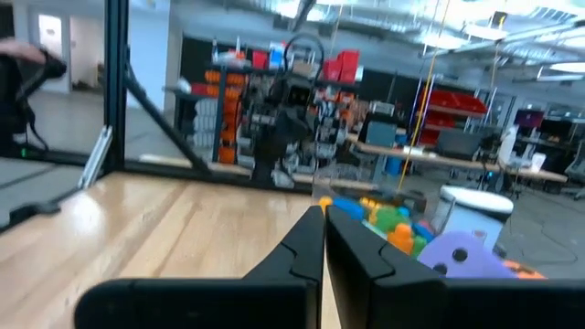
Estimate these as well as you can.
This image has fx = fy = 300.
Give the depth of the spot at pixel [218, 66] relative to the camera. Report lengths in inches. 98.5 inches
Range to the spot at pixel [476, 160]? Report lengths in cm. 245.4 centimeters
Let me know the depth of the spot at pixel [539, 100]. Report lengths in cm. 482.1 centimeters
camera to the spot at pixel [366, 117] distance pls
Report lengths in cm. 233.7 centimeters
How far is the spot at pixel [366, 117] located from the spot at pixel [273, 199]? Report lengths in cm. 180.7 centimeters
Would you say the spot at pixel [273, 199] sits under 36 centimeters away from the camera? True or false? false
